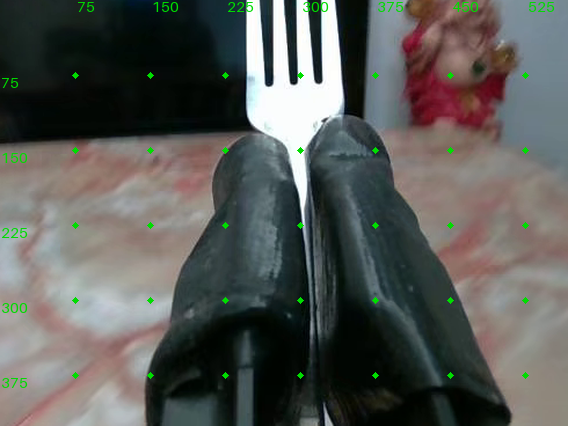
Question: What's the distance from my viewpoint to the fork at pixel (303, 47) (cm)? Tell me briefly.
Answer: It's about 11cm away.

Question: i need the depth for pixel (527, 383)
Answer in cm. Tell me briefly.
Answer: The depth is 28cm.

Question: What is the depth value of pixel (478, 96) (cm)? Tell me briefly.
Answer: About 123cm.

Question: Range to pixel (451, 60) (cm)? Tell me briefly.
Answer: About 118cm from the camera.

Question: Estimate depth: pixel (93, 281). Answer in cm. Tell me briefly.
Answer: About 38cm.

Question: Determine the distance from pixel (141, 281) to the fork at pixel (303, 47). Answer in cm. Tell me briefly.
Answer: approx 31cm

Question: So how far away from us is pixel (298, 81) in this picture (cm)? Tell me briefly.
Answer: Looks like 11cm.

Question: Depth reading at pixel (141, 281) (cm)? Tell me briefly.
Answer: Its depth is about 38cm.

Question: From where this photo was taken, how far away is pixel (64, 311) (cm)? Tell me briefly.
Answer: It's roughly 34cm from the lens.

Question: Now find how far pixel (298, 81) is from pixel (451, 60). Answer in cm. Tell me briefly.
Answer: Around 120cm, point to point.

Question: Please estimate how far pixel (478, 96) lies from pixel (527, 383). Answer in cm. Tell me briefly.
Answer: It comes to 110cm.

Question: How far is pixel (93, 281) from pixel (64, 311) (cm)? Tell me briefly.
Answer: Best guess: 4cm.

